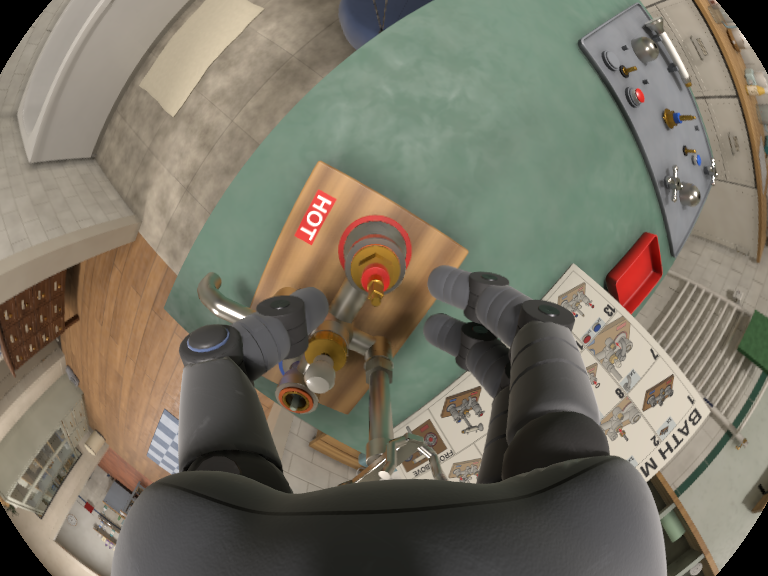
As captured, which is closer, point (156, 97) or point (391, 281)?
point (391, 281)

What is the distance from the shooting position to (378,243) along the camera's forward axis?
0.705 feet

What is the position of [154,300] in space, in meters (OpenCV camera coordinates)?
(-1.381, 0.075, 1.174)

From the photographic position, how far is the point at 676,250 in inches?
12.11

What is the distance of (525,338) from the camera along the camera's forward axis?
7.7cm

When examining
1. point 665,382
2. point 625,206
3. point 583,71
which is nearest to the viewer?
point 665,382

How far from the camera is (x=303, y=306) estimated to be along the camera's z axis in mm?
122

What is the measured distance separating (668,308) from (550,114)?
1.847 m

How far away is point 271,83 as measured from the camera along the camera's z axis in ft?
2.746

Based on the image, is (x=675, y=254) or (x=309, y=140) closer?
(x=309, y=140)

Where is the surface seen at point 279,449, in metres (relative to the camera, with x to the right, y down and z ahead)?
(-0.421, 0.650, 0.872)

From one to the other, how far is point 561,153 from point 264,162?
0.371m

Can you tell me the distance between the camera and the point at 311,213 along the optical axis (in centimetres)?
26.0

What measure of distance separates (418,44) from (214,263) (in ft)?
1.223

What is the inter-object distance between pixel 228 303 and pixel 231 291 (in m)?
0.138

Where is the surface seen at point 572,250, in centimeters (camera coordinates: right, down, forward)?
(27.0, -5.4, 31.0)

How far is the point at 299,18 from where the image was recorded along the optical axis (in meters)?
0.711

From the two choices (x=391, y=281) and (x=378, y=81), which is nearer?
(x=391, y=281)

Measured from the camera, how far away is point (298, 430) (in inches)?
40.87

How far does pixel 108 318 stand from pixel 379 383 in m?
2.291

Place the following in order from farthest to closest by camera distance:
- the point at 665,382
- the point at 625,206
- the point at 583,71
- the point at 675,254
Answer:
1. the point at 675,254
2. the point at 625,206
3. the point at 583,71
4. the point at 665,382

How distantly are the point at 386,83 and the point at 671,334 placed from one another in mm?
1949

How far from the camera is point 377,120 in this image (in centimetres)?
25.0
